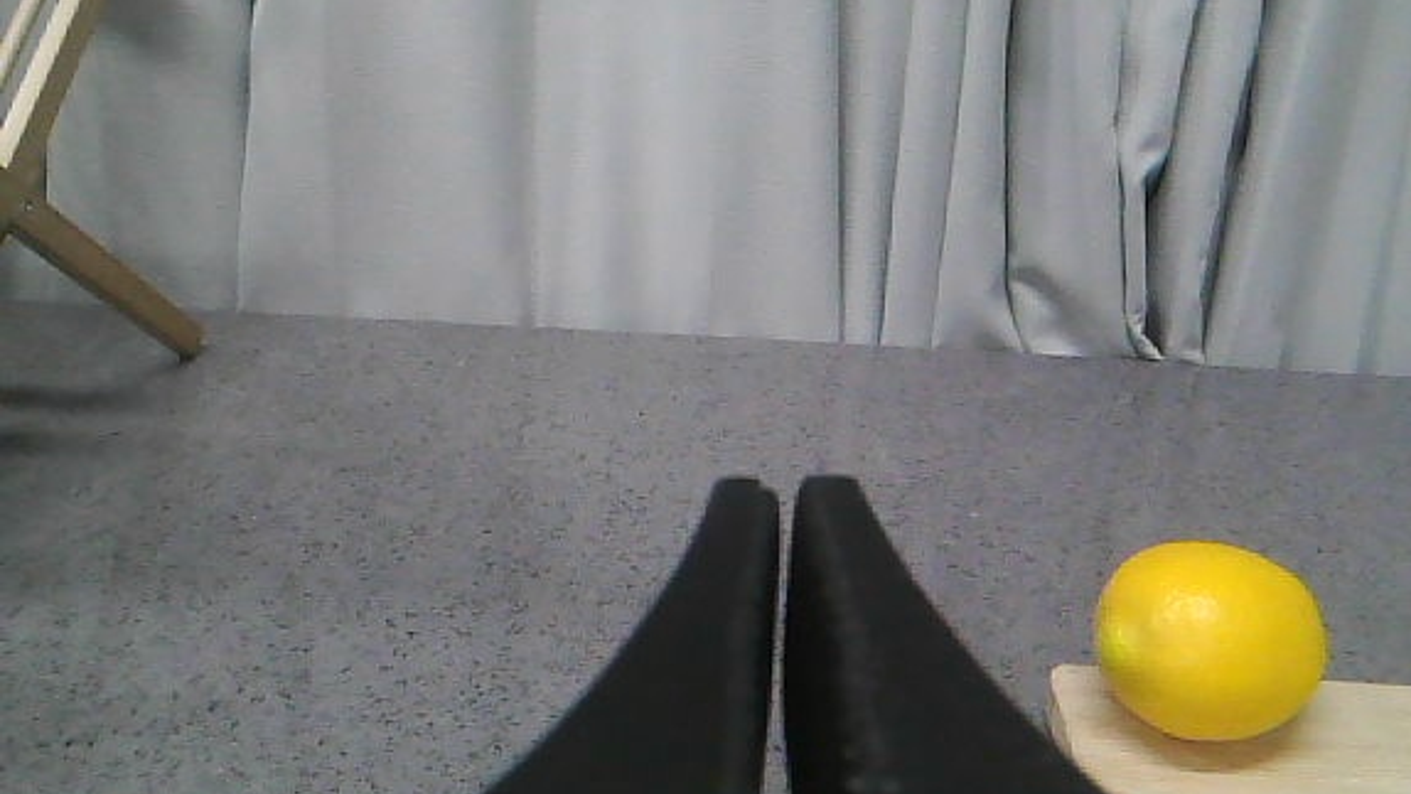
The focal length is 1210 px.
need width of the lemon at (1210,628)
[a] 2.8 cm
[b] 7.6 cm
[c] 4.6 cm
b
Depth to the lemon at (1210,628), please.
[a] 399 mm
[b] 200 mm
a
